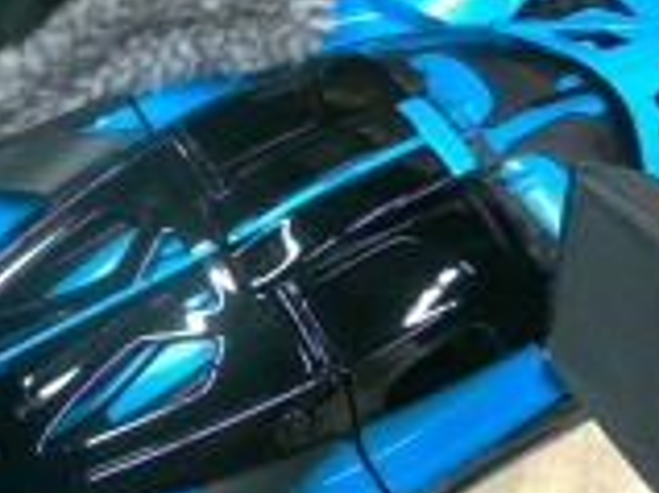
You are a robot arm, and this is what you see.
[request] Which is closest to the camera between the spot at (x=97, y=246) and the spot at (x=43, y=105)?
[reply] the spot at (x=97, y=246)
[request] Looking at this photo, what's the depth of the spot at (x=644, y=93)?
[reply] 11.7 cm
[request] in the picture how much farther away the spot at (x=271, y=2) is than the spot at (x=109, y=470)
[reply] 3.6 cm
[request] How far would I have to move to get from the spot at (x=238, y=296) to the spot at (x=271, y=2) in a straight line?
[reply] 4.9 cm
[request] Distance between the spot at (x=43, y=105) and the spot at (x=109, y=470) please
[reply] 5.6 cm
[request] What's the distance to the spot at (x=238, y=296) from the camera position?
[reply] 8.9 cm
